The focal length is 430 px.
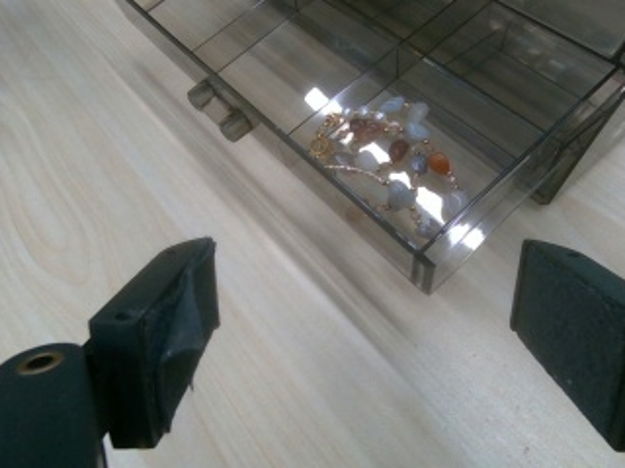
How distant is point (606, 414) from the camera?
0.069 m

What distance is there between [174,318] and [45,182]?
19.0 centimetres

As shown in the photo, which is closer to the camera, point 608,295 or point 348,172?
point 608,295

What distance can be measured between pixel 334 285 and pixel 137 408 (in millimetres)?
119

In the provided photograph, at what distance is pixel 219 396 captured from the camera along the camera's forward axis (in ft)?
0.530

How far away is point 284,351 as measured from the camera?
0.550ft

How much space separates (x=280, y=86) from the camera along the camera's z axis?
0.241 metres

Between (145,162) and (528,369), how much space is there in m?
0.200

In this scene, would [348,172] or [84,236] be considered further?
[84,236]

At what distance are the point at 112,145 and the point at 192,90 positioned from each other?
7.4 centimetres

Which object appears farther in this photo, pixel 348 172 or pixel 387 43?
pixel 387 43

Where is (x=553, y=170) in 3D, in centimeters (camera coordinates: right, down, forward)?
(9.5, -2.5, 16.4)

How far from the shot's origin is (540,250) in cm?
8.7

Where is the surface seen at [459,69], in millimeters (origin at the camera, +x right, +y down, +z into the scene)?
(83, -93, 235)

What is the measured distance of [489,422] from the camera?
14.9cm

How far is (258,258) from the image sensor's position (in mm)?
189

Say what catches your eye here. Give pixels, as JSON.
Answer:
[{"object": "beaded bracelet", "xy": [389, 162]}]

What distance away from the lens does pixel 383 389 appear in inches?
6.21
